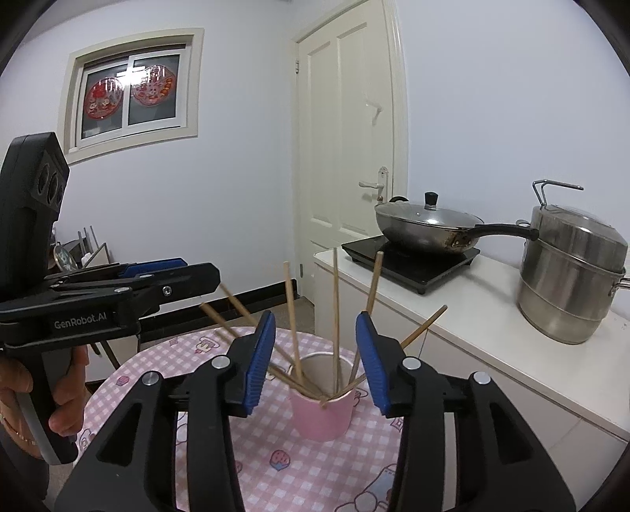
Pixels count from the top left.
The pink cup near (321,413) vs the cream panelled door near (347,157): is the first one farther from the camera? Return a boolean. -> false
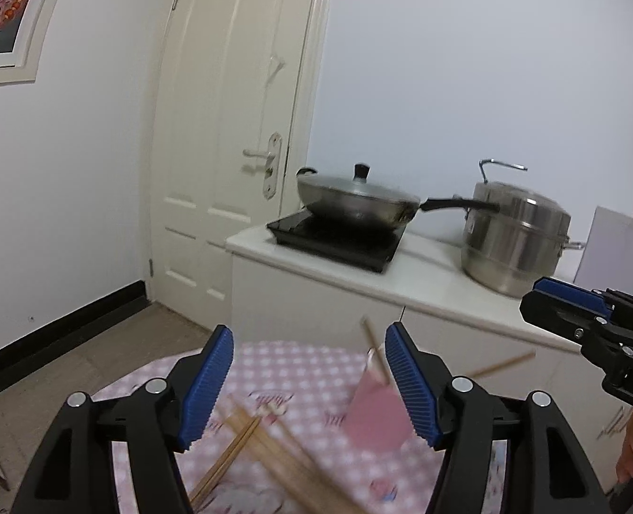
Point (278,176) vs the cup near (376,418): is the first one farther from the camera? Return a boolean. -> true
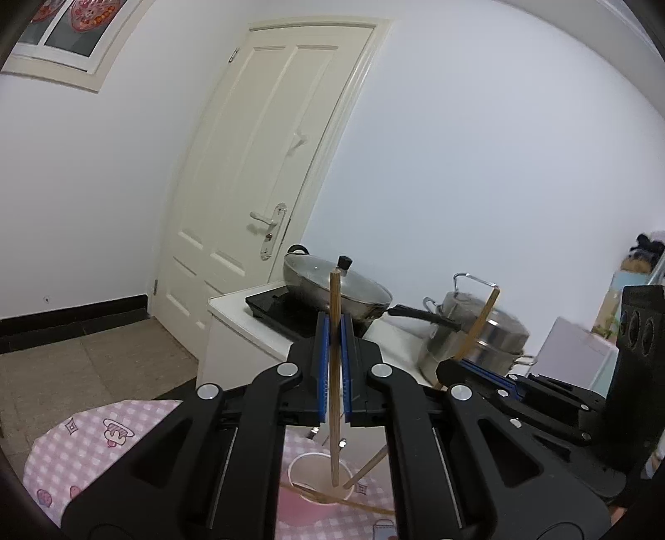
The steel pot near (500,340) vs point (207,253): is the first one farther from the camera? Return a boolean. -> false
